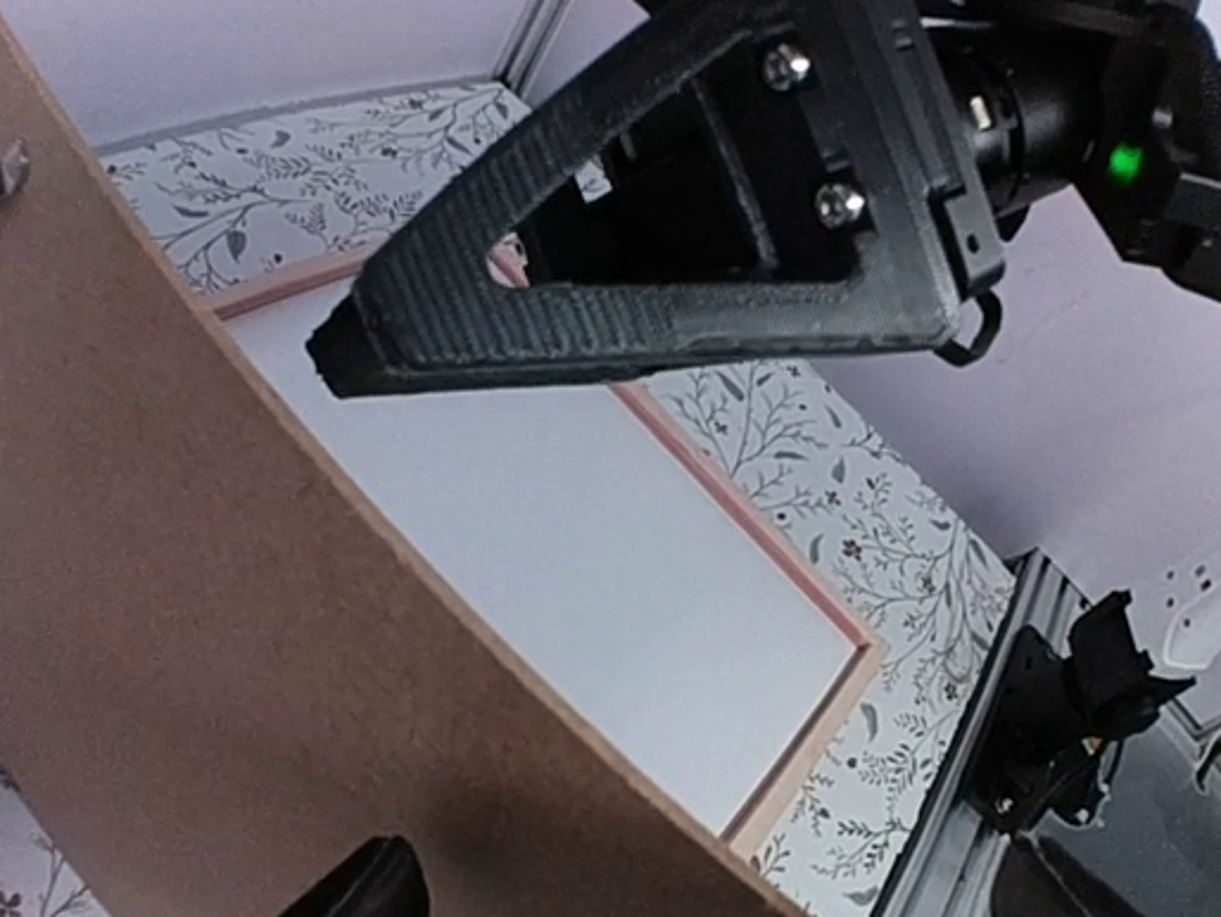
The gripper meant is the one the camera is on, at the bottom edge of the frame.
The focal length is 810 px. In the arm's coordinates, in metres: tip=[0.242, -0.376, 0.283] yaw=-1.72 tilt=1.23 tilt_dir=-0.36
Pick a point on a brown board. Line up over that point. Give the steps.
Brown board: pixel (222, 678)
Spot straight below the gripper: (710, 887)
Error right in the image ≈ -0.067 m
Error up in the image ≈ 0.025 m
Image right, in the arm's axes = (cos(yaw), sin(yaw)) = (cos(-1.72), sin(-1.72)) = (-0.149, -0.989)
Image up, in the arm's axes = (-sin(yaw), cos(yaw)) = (0.989, -0.149)
Move = error right × image right + error up × image up = -0.067 × (-0.149, -0.989) + 0.025 × (0.989, -0.149) = (0.035, 0.063) m
New position = tip + move = (0.242, -0.376) + (0.035, 0.063) = (0.277, -0.313) m
Length of the move = √(0.035² + 0.063²) = 0.072 m
Lined up already (within 0.02 m)? 0.072 ≥ 0.02, so no
